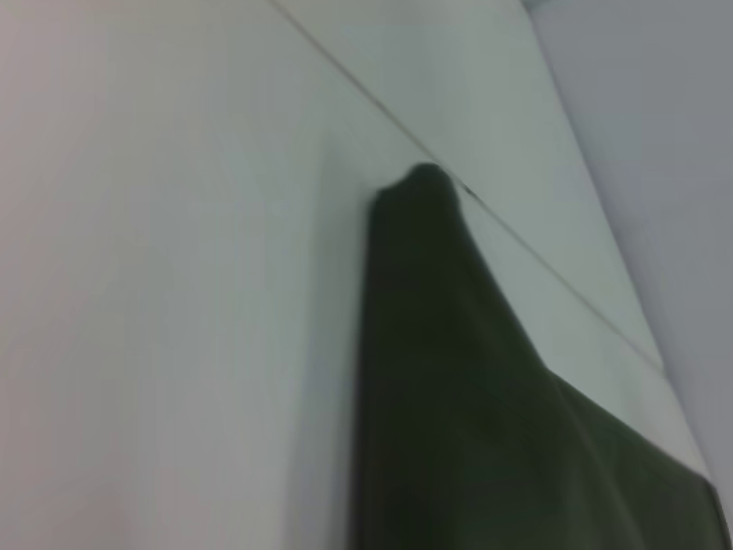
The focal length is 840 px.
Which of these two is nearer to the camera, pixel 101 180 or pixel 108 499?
pixel 108 499

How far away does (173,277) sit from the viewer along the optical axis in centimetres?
23.5

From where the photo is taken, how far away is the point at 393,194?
0.386 m

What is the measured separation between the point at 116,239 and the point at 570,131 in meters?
0.899

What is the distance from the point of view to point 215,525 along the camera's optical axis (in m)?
0.207

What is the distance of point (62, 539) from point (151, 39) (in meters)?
0.171

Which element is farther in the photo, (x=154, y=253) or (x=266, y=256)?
(x=266, y=256)

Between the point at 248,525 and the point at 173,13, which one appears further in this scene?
the point at 173,13

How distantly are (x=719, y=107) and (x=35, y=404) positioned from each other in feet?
3.127

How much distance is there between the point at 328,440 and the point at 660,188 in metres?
0.810

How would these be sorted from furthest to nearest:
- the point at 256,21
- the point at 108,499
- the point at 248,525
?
the point at 256,21 → the point at 248,525 → the point at 108,499

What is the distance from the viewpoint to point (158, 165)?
25.1 centimetres

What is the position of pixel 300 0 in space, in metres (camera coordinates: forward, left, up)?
(0.417, 0.032, 0.136)

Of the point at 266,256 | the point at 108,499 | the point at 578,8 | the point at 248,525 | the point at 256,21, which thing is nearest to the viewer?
the point at 108,499

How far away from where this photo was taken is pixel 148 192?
0.791 ft

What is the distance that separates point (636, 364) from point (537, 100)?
314 millimetres

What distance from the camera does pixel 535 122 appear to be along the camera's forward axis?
857 millimetres

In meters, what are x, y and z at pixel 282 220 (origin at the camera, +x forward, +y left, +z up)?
(0.305, 0.030, 0.020)

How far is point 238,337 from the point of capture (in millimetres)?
249

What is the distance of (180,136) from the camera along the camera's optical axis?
269 millimetres

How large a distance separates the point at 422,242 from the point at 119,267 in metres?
0.160

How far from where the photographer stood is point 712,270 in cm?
91.7

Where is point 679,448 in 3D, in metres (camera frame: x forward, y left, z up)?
(0.782, -0.288, -0.160)
